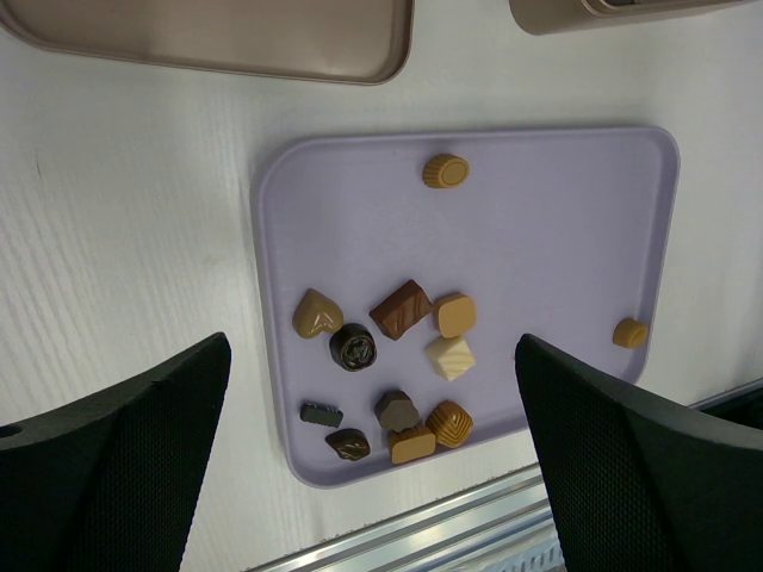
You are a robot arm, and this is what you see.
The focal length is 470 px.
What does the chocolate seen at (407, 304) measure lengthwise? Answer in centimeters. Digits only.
3
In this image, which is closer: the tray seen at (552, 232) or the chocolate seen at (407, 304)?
chocolate
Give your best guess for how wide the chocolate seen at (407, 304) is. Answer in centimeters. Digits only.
2
